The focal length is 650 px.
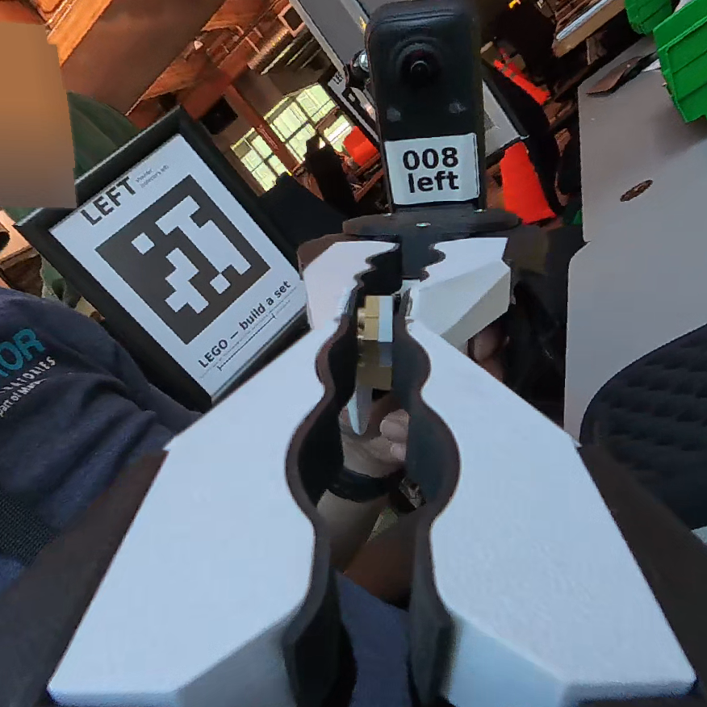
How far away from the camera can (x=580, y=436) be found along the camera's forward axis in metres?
0.336

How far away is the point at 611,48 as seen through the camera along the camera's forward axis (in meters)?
1.814

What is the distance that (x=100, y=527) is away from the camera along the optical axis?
8.3 centimetres

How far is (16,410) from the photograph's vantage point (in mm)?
289

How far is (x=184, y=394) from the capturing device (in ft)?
2.661

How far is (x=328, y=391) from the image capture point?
108mm

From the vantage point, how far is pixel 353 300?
168 millimetres

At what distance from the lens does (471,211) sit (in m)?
0.283

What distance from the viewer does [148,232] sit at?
2.627ft
